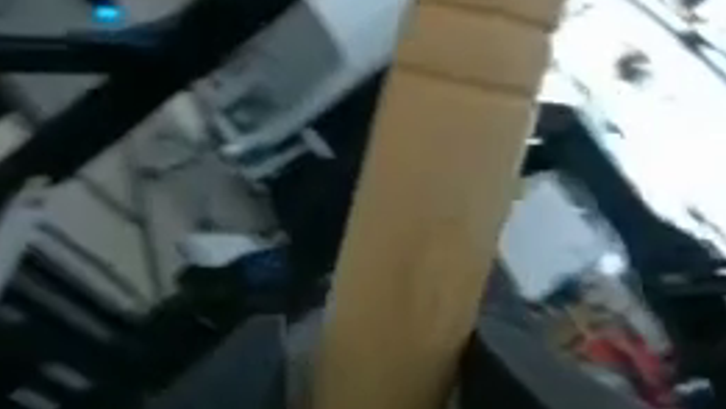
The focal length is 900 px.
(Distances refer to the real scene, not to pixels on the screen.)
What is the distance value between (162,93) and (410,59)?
560mm

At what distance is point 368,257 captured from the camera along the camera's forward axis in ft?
0.329

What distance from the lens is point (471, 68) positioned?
0.311 feet

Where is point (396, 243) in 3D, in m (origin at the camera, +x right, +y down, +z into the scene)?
(0.003, 0.004, 0.099)

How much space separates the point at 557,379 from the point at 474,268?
1.7 cm

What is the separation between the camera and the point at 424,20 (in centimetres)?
9.5

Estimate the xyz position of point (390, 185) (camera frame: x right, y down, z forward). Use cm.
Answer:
(0.3, -0.2, 9.8)

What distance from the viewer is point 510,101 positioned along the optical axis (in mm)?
96

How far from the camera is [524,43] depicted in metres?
0.094

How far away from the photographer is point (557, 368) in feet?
0.298

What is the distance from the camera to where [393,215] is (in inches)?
3.89

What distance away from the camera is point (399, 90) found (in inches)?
3.81

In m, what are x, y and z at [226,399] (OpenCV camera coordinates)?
(-0.012, 0.017, 0.080)

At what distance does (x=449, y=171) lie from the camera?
0.319 ft
